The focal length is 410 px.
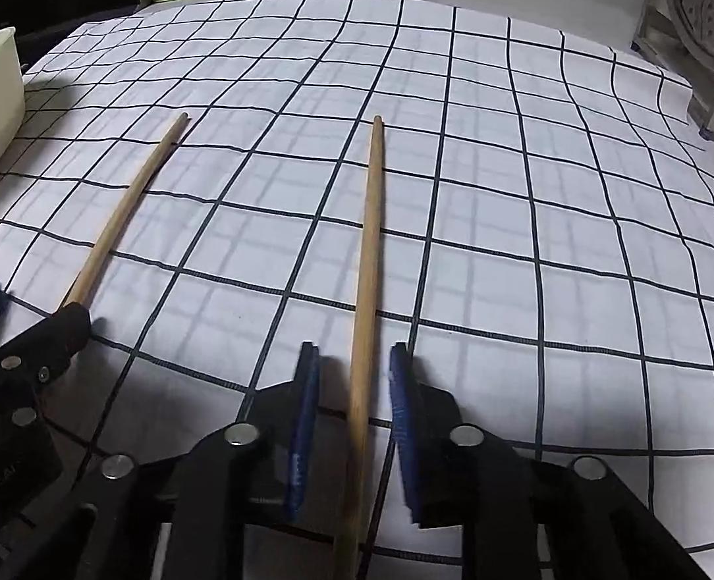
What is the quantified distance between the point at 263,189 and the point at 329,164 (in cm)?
3.4

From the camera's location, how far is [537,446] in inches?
4.47

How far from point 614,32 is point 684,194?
1.106 ft

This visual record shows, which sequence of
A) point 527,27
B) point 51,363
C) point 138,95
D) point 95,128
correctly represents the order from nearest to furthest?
point 51,363 < point 95,128 < point 138,95 < point 527,27

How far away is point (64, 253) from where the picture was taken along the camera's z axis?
0.15 metres

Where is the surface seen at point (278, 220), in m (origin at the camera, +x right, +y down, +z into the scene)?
(-0.033, -0.029, 0.166)

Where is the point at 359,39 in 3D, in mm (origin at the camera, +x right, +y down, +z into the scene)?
(3, -200, 280)

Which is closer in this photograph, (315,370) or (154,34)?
(315,370)

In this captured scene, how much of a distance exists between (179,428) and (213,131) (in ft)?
0.53

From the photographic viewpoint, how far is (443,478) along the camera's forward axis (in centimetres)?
7.3

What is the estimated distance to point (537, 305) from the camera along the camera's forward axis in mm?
144

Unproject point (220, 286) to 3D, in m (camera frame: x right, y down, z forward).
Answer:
(-0.051, -0.001, 0.147)

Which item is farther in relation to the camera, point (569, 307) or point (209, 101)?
point (209, 101)

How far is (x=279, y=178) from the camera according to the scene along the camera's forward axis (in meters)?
0.18

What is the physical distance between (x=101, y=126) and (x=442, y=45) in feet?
0.87

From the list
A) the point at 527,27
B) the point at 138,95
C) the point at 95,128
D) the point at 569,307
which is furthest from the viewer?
the point at 527,27

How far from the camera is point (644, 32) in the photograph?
0.33 metres

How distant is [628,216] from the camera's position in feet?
0.57

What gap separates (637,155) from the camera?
203mm

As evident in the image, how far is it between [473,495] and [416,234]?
0.378ft

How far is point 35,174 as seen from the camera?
19.0 cm

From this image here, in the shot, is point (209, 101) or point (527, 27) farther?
point (527, 27)
